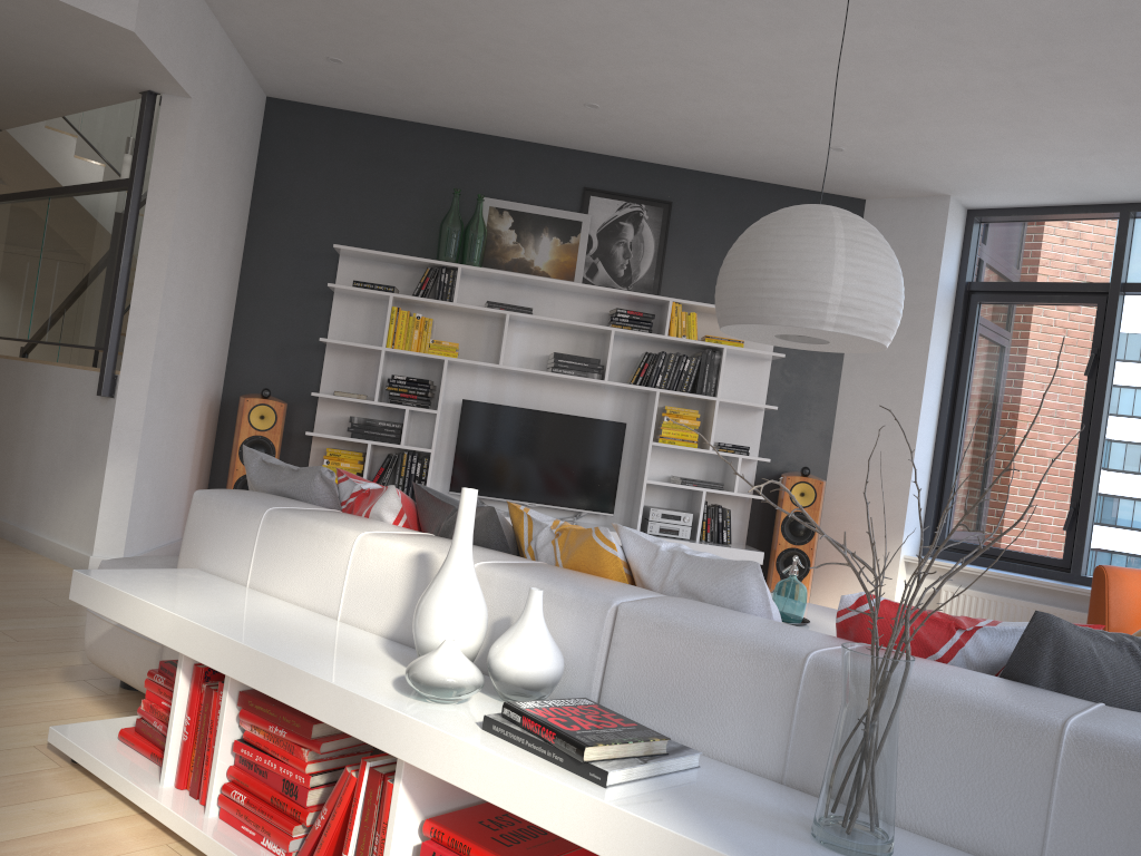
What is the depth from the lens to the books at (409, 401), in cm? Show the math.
Edges: (388, 399), (430, 403)
Physical size across the view ≈ 27.5 cm
Size in pixels = √((430 − 388)² + (403 − 399)²) = 42 px
Focal length ≈ 990 px
Depth = focal length × physical size / size in pixels = 990 × 27.5 / 42 = 648.2 cm
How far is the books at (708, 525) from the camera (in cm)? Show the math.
Edges: (709, 505), (708, 543)
Physical size across the view ≈ 25.4 cm
Size in pixels = √((709 − 708)² + (543 − 505)²) = 38 px
Depth = focal length × physical size / size in pixels = 990 × 25.4 / 38 = 661.7 cm
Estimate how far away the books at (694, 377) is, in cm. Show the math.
Edges: (695, 357), (691, 393)
Physical size across the view ≈ 24.0 cm
Size in pixels = √((695 − 691)² + (393 − 357)²) = 36 px
Depth = focal length × physical size / size in pixels = 990 × 24.0 / 36 = 660.0 cm
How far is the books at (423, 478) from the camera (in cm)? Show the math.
Edges: (424, 454), (416, 502)
Physical size across the view ≈ 31.4 cm
Size in pixels = √((424 − 416)² + (502 − 454)²) = 49 px
Depth = focal length × physical size / size in pixels = 990 × 31.4 / 49 = 634.4 cm
